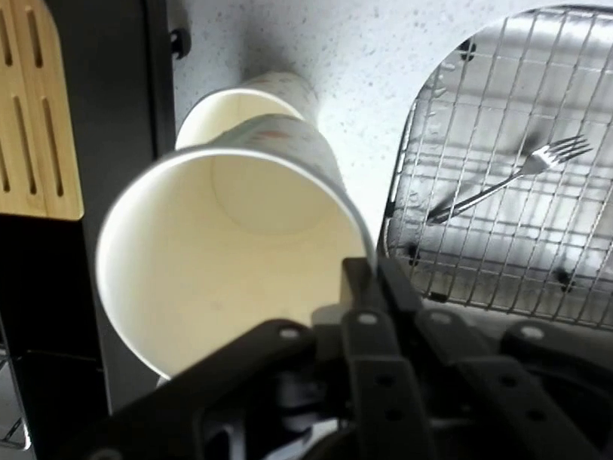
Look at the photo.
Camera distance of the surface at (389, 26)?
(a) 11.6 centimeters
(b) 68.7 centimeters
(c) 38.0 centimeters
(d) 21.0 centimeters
(c) 38.0 centimeters
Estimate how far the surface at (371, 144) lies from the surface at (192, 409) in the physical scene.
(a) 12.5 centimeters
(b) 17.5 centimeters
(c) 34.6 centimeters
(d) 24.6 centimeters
(c) 34.6 centimeters
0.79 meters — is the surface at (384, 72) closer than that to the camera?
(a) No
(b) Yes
(b) Yes
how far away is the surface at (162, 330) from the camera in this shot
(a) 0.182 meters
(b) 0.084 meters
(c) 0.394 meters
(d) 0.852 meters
(a) 0.182 meters
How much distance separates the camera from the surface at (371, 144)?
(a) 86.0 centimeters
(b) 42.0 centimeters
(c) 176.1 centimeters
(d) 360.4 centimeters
(b) 42.0 centimeters
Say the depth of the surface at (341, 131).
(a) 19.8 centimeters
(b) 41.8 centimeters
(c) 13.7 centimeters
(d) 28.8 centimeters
(b) 41.8 centimeters
